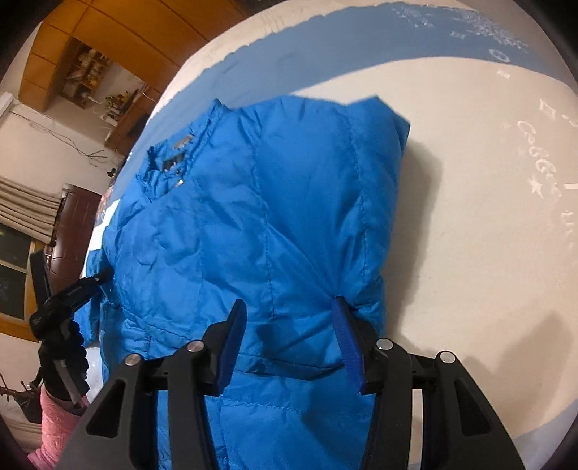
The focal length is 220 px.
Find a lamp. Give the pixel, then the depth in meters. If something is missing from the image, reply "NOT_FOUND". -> NOT_FOUND
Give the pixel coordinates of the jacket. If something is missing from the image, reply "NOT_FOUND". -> (253, 217)
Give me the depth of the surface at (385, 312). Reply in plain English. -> Relative to the camera, the surface at (385, 312) sits at a depth of 0.116 m.
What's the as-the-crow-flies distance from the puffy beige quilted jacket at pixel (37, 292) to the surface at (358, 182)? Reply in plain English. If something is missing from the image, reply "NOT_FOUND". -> NOT_FOUND
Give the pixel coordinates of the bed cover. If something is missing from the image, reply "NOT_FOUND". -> (470, 181)
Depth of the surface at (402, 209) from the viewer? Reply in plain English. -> In this image, the depth of the surface at (402, 209) is roughly 0.126 m.
